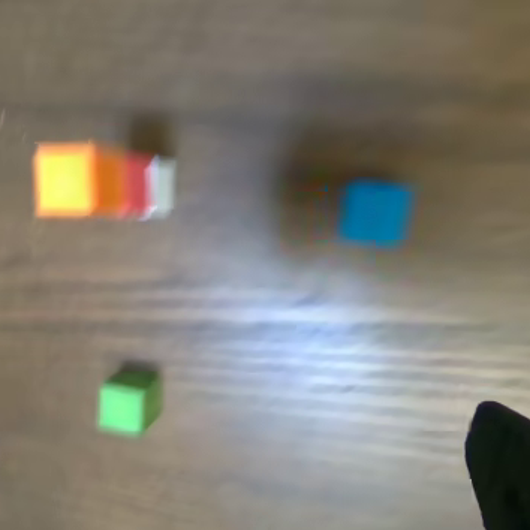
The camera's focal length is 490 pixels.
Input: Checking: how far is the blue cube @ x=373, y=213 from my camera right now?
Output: 21.1 cm.
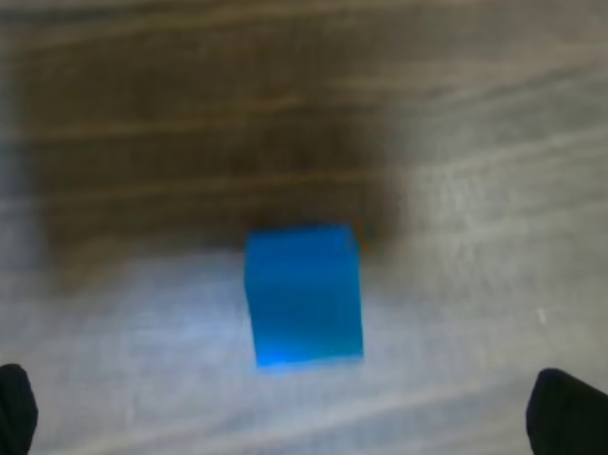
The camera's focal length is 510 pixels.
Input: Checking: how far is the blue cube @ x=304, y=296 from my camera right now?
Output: 11.4 cm.
